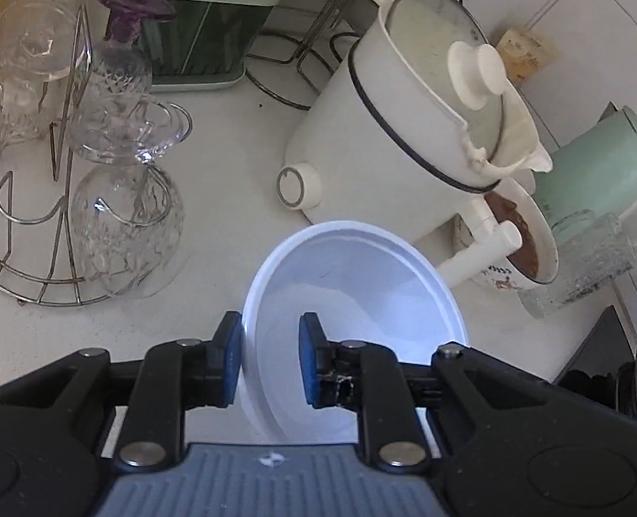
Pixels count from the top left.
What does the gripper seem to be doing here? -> Grasping the rim of a bowl
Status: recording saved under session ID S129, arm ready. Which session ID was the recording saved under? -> Session ID S129
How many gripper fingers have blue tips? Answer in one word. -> Two
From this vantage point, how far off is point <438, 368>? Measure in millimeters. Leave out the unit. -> 99
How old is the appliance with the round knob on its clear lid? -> The photo can't show how old it is.
